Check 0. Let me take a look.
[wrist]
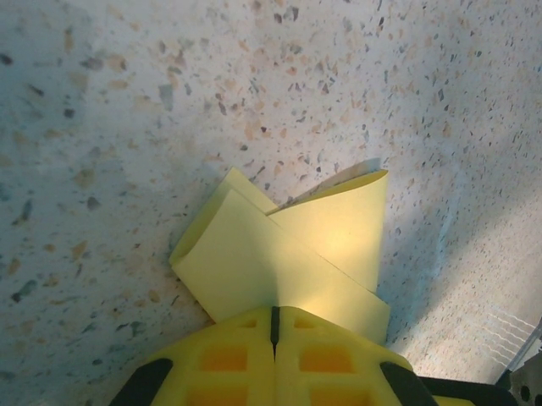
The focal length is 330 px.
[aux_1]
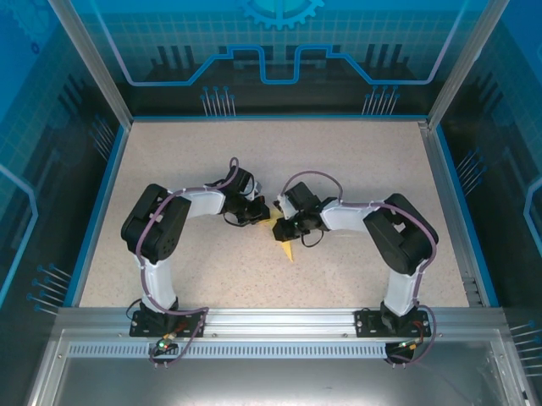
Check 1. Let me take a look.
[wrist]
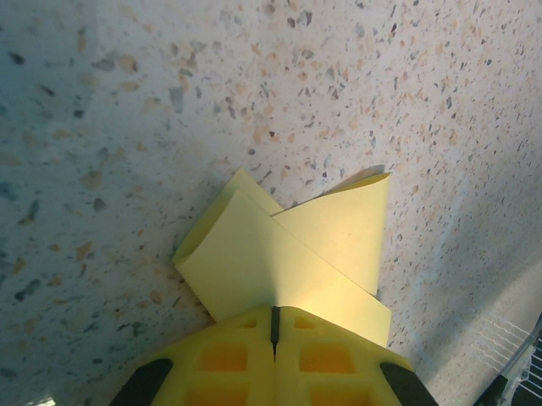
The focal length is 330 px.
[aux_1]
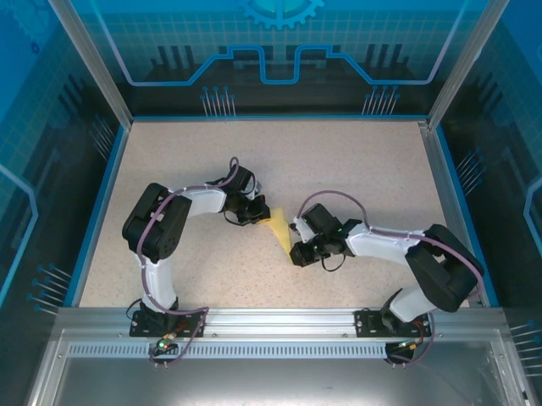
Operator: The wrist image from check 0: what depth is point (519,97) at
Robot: ~7 inches
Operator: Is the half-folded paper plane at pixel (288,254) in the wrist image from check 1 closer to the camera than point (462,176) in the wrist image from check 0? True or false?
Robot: True
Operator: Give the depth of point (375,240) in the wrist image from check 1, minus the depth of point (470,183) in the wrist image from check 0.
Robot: -2 inches
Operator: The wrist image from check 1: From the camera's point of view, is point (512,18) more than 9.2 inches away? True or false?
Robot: False
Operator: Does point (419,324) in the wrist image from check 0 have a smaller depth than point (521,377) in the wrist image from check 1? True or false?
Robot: True
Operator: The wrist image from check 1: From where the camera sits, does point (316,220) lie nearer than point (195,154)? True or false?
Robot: False
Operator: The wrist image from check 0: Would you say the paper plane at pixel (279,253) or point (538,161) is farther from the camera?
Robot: Point (538,161)
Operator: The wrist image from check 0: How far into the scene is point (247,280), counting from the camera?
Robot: ~3 inches
